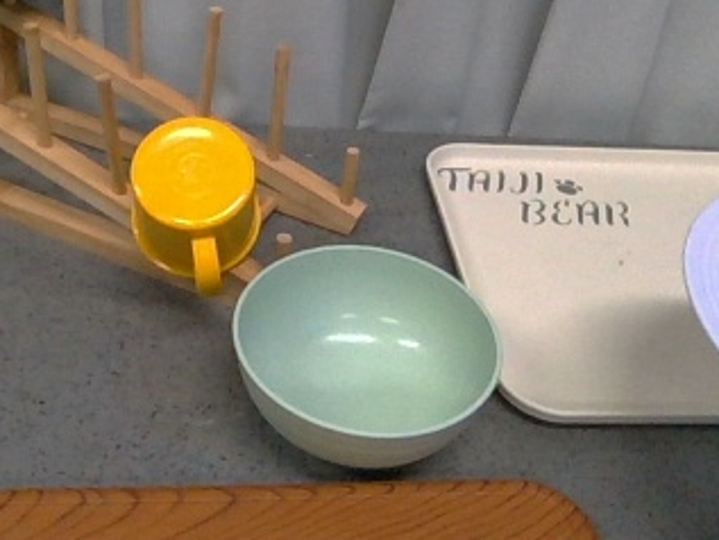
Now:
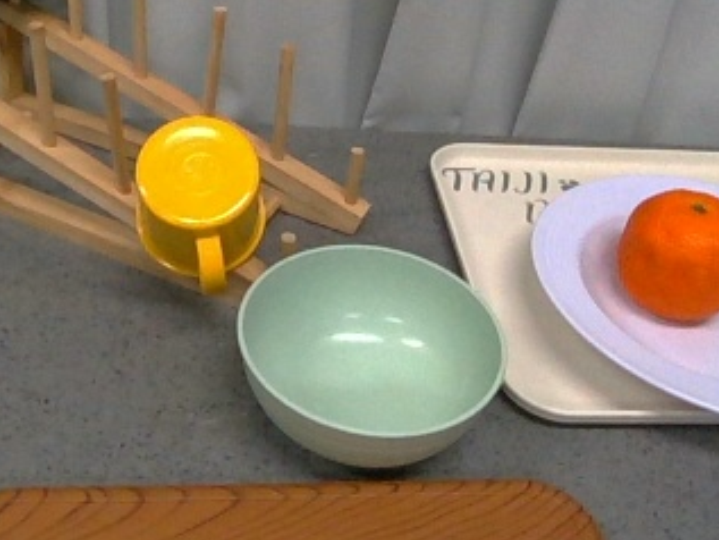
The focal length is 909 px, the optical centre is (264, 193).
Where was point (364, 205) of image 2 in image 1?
[359, 205]
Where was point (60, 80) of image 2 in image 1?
[55, 81]
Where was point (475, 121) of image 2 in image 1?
[471, 121]
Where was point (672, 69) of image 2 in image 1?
[667, 68]
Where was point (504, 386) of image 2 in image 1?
[500, 386]
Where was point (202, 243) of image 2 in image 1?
[198, 244]
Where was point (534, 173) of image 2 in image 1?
[529, 173]
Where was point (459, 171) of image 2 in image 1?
[454, 171]
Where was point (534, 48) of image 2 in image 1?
[529, 48]
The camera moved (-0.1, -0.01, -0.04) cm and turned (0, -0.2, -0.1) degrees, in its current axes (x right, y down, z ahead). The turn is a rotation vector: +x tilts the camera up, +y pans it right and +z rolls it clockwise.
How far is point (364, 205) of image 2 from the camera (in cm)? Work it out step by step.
Same point in image 1: (359, 205)
Lens distortion: small
Corrected for the turn = (359, 205) rotated by (0, 0.2, 0.1) degrees = (362, 205)
Disparity in x = 362 - 364 = -2 px, too small to triangulate
Depth ≈ 63.1 cm
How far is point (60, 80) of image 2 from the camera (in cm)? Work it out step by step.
Same point in image 1: (55, 81)
Lens distortion: small
Corrected for the turn = (55, 81) rotated by (0, 0.2, 0.1) degrees = (59, 81)
Disparity in x = 59 - 60 = -1 px, too small to triangulate
Depth ≈ 71.6 cm
